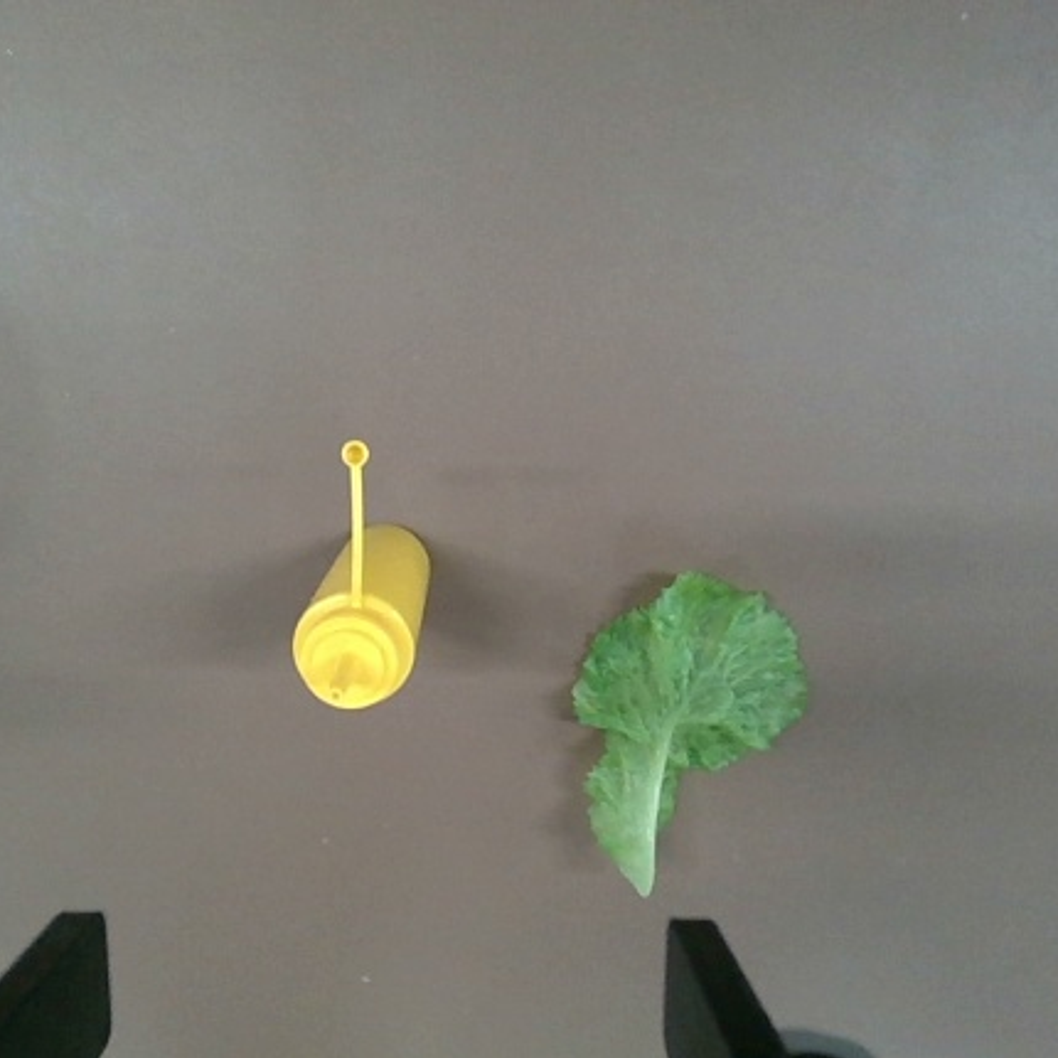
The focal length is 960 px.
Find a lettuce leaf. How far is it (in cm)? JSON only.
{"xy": [690, 682], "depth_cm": 50.1}
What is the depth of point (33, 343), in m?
0.477
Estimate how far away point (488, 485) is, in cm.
49.5
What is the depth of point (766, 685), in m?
0.512
